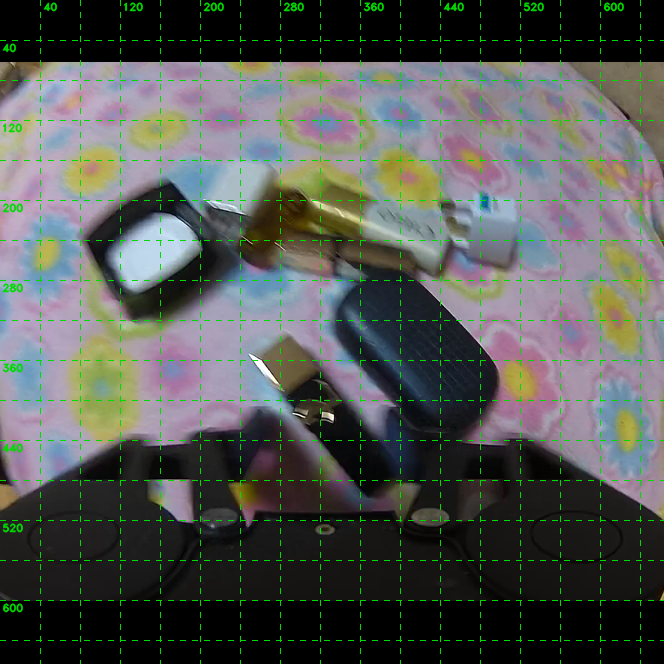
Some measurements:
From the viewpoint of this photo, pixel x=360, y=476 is 143 mm away.
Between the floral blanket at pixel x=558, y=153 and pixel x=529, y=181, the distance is 93 mm.
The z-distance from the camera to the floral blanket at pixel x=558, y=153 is 282 mm.
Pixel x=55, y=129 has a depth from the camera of 230 mm.
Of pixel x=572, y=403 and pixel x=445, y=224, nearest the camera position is pixel x=572, y=403.
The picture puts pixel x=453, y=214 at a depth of 204 mm.
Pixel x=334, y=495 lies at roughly 154 mm from the camera.
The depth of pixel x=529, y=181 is 249 mm.
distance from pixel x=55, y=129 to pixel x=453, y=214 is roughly 364 mm
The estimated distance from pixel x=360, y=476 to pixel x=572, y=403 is 135 mm.
